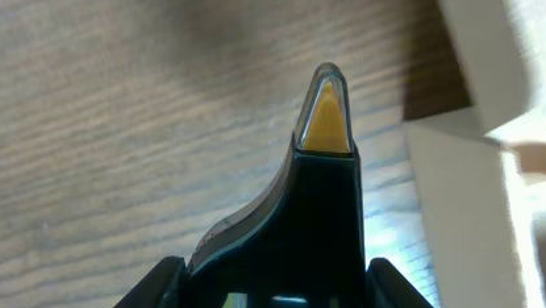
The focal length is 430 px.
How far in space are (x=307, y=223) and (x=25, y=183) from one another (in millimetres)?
206

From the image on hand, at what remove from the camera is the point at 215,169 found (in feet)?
0.749

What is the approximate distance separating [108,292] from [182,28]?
0.150 metres

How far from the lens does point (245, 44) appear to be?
219 millimetres

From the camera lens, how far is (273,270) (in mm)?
83

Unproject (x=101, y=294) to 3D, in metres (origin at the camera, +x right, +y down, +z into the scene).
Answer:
(-0.095, 0.077, 0.240)

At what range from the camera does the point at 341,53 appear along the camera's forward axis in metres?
0.218

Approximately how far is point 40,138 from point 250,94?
116mm

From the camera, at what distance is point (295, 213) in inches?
3.17

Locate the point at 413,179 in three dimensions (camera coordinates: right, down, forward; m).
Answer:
(0.074, 0.013, 0.227)

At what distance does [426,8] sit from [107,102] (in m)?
0.173

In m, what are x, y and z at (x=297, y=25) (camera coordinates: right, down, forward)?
(0.013, -0.066, 0.217)

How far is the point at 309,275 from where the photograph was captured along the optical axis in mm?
83

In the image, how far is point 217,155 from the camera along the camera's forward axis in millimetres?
227

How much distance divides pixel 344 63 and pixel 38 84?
0.530 feet

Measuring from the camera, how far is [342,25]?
0.216m

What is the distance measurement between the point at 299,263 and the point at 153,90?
0.165 m

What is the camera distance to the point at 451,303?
0.685 feet
